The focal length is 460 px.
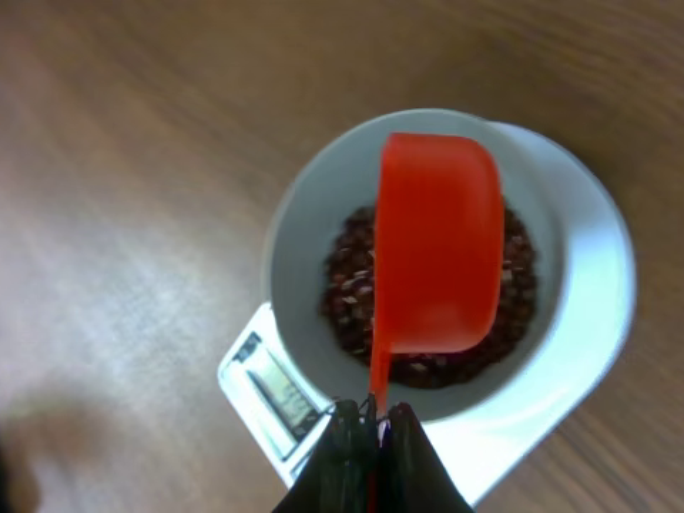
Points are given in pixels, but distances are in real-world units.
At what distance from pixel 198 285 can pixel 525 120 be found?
23.9 centimetres

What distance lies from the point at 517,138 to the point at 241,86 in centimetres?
22.9

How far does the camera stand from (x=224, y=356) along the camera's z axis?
1.023ft

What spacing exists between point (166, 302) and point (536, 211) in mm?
272

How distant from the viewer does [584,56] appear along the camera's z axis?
237 mm

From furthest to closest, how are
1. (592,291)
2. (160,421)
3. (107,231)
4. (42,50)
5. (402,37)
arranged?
(42,50), (107,231), (160,421), (402,37), (592,291)

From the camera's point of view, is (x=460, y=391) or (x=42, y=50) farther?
(x=42, y=50)

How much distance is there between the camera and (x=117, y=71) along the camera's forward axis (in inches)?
17.14

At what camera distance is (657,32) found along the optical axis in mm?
221

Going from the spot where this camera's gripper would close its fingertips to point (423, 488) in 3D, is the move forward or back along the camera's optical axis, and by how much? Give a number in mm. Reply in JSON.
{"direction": "back", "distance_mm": 33}

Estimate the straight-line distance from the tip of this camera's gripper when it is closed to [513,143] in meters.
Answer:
0.112

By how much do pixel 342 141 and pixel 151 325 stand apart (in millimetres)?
230

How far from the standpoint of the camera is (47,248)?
0.429 m

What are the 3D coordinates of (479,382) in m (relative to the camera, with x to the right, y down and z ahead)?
(0.055, 0.050, 0.179)

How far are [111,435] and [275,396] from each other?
160 millimetres

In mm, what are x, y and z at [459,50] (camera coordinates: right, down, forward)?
(72, -125, 274)

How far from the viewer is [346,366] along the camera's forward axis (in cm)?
19.6

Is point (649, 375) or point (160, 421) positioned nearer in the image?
point (649, 375)

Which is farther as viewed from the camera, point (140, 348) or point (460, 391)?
point (140, 348)

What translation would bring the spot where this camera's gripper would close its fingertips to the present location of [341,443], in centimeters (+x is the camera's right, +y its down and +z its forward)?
(-0.8, -0.4, -1.9)

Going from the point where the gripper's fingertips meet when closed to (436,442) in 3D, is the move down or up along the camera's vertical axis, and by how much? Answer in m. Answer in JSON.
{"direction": "down", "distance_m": 0.052}

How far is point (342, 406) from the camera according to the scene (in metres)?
0.089

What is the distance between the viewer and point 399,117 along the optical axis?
0.184 metres

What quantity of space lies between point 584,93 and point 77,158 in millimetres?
418

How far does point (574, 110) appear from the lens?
23.4cm

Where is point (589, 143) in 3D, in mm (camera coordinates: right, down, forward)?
(128, -59, 227)

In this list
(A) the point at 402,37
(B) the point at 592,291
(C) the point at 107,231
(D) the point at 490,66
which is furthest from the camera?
(C) the point at 107,231
